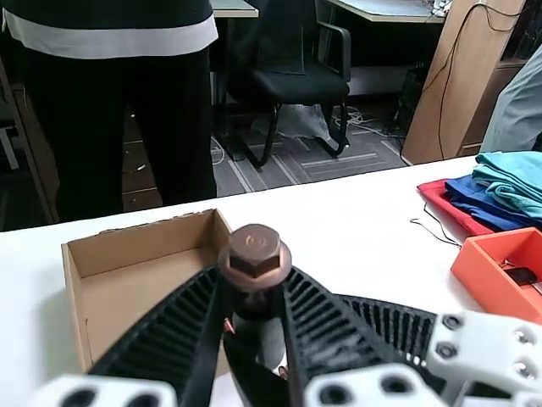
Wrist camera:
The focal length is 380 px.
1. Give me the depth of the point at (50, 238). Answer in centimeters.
approximately 43 centimeters
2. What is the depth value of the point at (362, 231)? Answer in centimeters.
approximately 50 centimeters
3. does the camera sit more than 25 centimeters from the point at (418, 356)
no
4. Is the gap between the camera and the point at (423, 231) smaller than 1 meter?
yes
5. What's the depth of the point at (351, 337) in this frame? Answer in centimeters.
approximately 9 centimeters
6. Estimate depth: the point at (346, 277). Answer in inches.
approximately 17 inches
